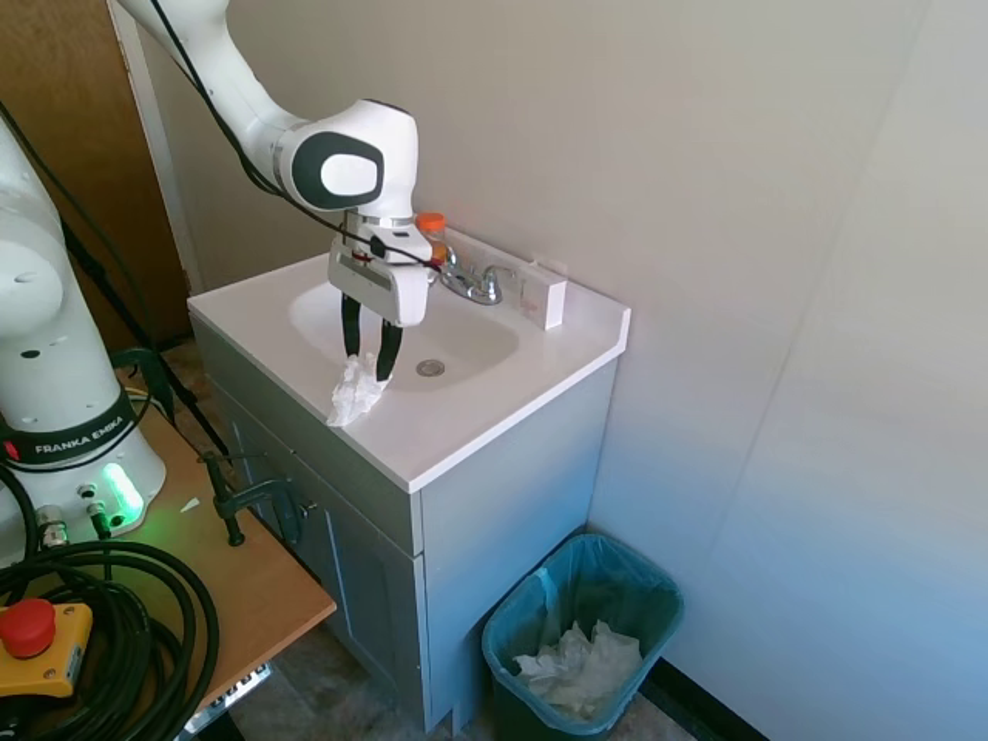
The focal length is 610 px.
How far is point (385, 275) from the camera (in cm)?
77.4
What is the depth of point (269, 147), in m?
0.696
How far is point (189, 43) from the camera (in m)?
0.588
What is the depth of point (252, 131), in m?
0.716
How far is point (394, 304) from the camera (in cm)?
76.1
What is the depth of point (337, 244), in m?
0.850
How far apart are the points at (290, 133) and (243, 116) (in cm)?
7.3
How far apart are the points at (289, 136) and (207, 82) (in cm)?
9.9
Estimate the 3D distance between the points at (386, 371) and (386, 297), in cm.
11.4
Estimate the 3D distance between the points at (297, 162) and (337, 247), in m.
0.201
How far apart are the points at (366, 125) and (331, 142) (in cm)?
6.1
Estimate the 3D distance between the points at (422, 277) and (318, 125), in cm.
20.5
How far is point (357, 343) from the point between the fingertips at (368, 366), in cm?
4.6
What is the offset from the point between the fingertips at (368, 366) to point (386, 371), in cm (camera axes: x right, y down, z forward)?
3.3, 0.7, -3.7
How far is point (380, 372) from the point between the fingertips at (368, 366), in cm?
5.1
